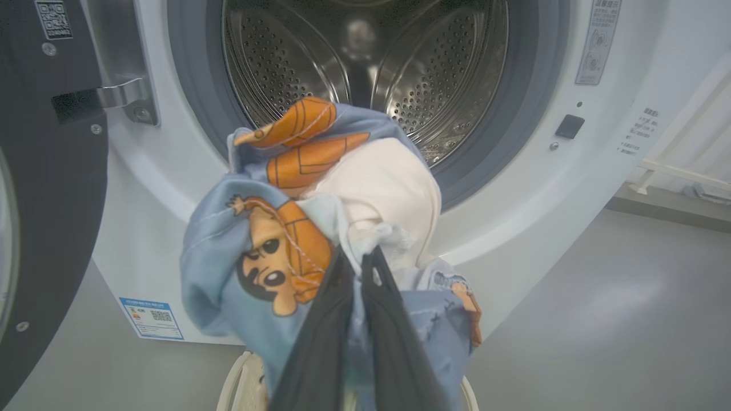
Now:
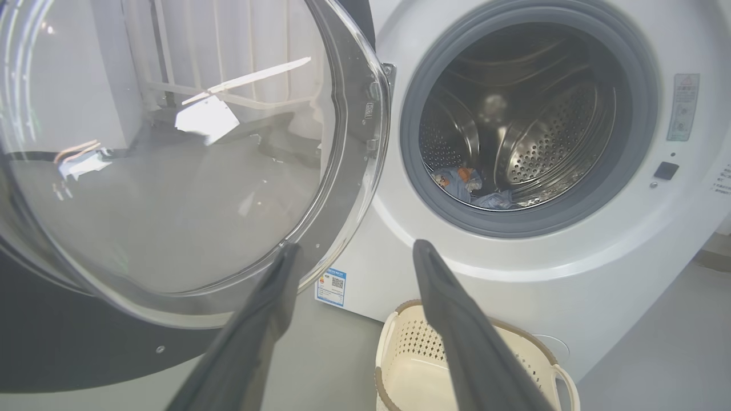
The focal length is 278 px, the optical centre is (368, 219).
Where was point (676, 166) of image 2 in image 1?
[581, 121]
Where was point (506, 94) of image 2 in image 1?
[374, 20]
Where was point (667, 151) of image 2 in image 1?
[573, 100]
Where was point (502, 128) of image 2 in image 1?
[373, 68]
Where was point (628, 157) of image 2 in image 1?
[528, 108]
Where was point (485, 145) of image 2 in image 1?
[354, 91]
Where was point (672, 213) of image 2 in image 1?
[571, 180]
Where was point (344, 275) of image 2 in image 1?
[166, 306]
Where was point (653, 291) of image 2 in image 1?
[542, 265]
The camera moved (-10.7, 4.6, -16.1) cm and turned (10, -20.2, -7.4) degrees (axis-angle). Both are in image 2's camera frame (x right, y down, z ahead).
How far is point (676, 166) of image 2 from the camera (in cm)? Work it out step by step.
Same point in image 1: (581, 121)
Lens distortion: too large to triangulate
Depth ~ 35.3 cm
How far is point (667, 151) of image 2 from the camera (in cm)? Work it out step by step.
Same point in image 1: (573, 100)
Lens distortion: too large to triangulate
Depth ~ 35.0 cm
